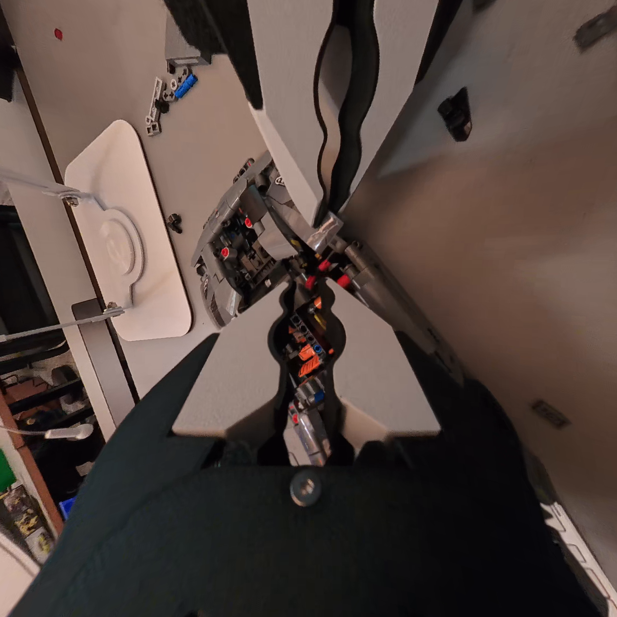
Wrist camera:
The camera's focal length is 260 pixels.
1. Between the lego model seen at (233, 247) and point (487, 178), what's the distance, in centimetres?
Roughly 15.9 cm.
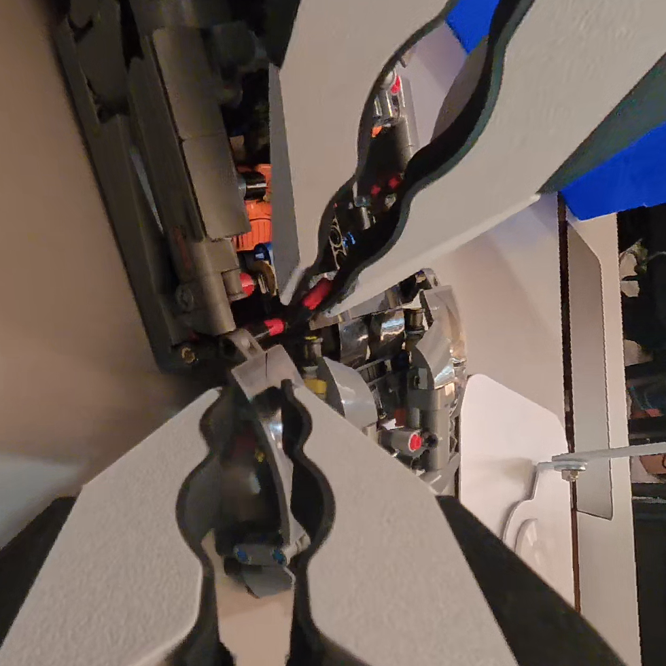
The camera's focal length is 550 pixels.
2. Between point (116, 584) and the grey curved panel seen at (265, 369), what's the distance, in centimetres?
Roughly 8.8 cm.
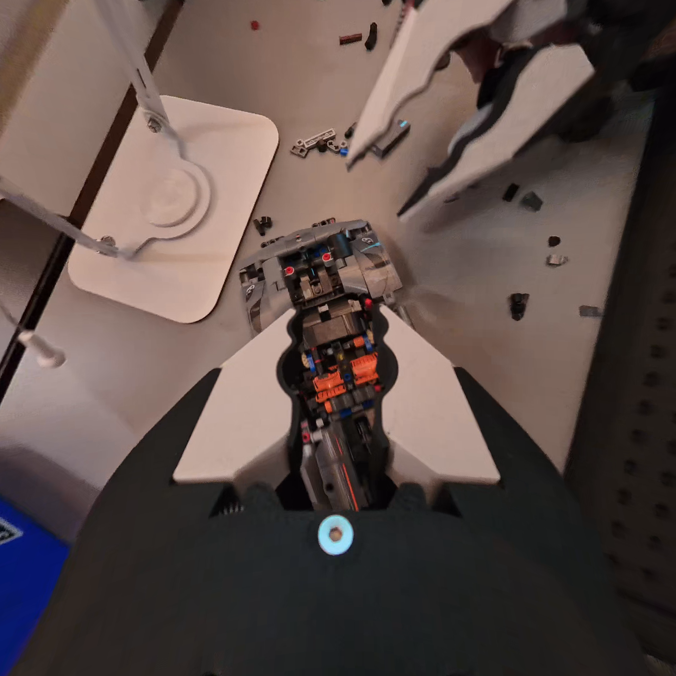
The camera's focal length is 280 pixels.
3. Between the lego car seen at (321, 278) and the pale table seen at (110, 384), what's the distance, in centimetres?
Roughly 23.0 cm.
